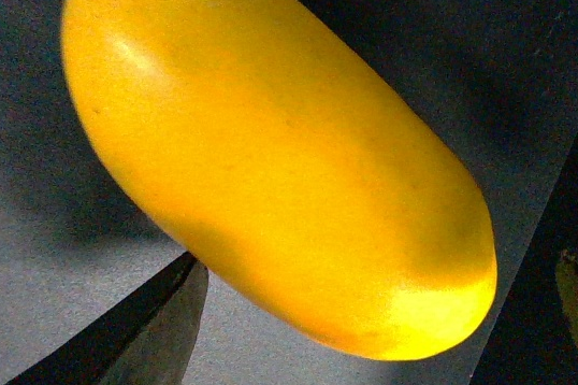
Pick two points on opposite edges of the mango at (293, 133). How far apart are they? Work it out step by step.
Physical size ~ 5.1 cm
Endpoints: (187, 247), (362, 60)
Size in pixels = sqrt((362 - 187)**2 + (247 - 60)**2) = 256 px
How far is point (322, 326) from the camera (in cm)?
8.5
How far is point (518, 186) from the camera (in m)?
0.16
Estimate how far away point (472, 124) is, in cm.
14.4
